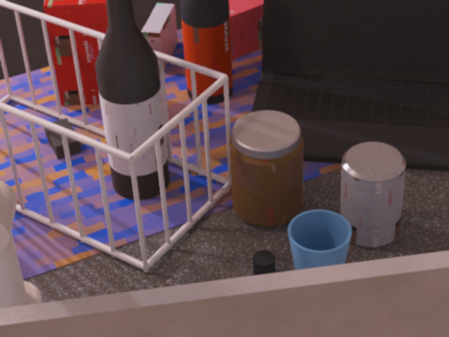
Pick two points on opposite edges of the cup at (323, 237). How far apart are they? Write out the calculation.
Actual span ≈ 7.1 cm
Opposite edges: (289, 241), (351, 234)
Apparent span = √((351 - 289)² + (241 - 234)²) = 62 px
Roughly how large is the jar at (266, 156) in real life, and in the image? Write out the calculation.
Actual span ≈ 14.2 cm
Opposite edges: (266, 110), (266, 226)
Apparent span = 226 - 110 = 116 px
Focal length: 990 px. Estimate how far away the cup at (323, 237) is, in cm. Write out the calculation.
Depth = focal length · actual span / apparent span = 990 · 7.1 / 62 = 113.4 cm
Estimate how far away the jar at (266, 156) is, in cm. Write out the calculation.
Depth = focal length · actual span / apparent span = 990 · 14.2 / 116 = 121.2 cm
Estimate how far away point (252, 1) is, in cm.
151.4
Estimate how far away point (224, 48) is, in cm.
138.9
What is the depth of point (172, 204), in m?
1.265
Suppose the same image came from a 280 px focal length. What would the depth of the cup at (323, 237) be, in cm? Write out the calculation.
Depth = focal length · actual span / apparent span = 280 · 7.1 / 62 = 32.1 cm
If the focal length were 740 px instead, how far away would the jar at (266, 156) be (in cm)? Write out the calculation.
Depth = focal length · actual span / apparent span = 740 · 14.2 / 116 = 90.6 cm
